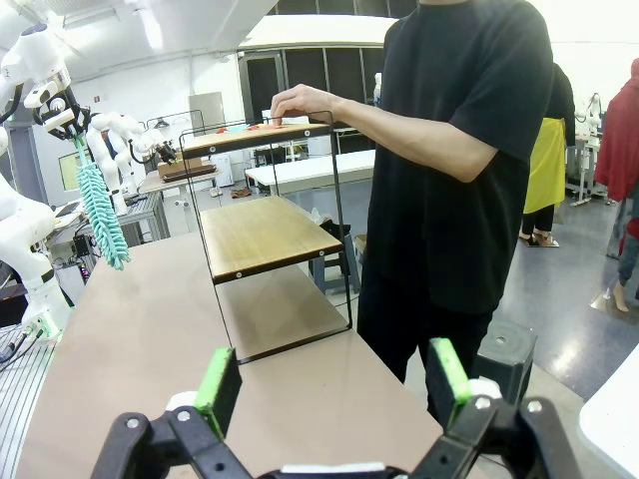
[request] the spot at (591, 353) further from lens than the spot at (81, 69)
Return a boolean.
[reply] false
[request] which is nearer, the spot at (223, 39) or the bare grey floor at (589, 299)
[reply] bare grey floor at (589, 299)
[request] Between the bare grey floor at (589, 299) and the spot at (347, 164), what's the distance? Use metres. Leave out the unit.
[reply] 1.76
